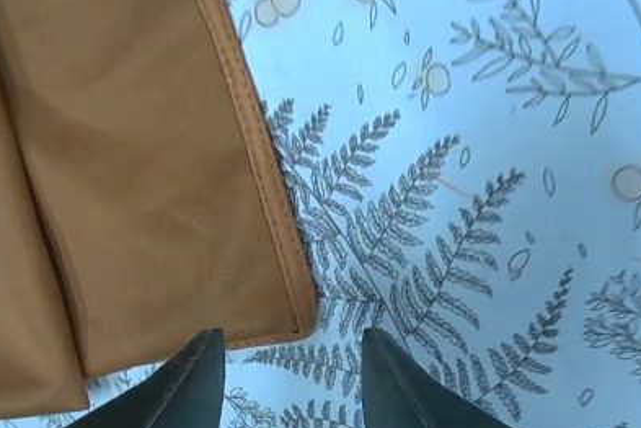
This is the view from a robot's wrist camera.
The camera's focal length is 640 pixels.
Say whether the cloth at (566,43) is less than 200 millimetres from the pincer tips.
Answer:
Yes.
